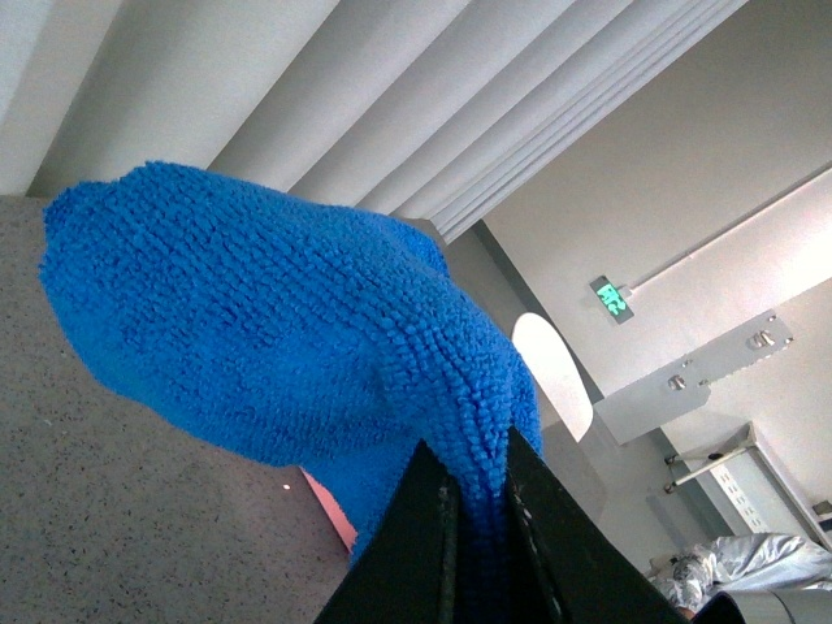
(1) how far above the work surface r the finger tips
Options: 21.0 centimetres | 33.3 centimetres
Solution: 33.3 centimetres
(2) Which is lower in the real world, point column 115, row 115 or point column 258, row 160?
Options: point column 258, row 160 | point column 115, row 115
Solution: point column 258, row 160
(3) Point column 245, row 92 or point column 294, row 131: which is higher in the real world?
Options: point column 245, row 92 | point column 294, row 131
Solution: point column 245, row 92
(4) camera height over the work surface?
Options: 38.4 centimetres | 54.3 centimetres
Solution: 38.4 centimetres
